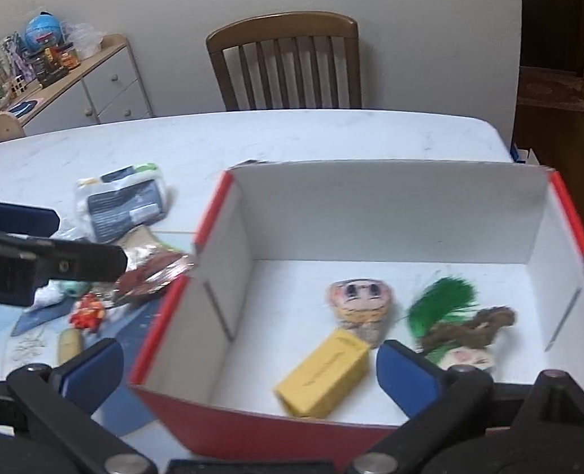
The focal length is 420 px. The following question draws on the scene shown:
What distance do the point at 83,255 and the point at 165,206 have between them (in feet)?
1.109

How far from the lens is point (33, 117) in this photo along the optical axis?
2.842 ft

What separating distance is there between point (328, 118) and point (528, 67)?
2541mm

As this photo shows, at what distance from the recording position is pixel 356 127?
588 millimetres

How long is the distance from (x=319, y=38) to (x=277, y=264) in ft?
3.149

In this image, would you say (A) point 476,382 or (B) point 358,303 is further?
(B) point 358,303

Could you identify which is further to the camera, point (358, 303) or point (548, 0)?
point (548, 0)

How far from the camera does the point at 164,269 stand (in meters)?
0.393

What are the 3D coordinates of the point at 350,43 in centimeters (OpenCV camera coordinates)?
(17.1, -53.7, 108.1)

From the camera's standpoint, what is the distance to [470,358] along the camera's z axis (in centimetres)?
25.5

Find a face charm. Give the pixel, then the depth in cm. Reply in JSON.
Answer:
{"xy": [357, 307], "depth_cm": 31.8}

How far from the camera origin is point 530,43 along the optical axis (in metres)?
2.276

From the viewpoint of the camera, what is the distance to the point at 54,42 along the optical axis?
1120 mm

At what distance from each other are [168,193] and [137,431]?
0.323 meters

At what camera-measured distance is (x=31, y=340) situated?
14.54 inches

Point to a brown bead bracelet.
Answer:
(476, 327)

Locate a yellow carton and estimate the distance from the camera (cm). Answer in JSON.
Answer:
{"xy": [323, 375], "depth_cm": 27.6}

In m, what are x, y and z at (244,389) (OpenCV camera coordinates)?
(-0.035, 0.118, 0.311)

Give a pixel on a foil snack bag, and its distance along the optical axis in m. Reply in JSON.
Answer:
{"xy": [148, 271], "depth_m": 0.386}

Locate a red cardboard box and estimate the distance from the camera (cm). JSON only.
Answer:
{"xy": [374, 211], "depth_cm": 35.4}

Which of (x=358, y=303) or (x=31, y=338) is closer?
(x=358, y=303)

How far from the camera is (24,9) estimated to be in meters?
1.105

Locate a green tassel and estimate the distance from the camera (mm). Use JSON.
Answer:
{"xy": [442, 307], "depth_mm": 338}
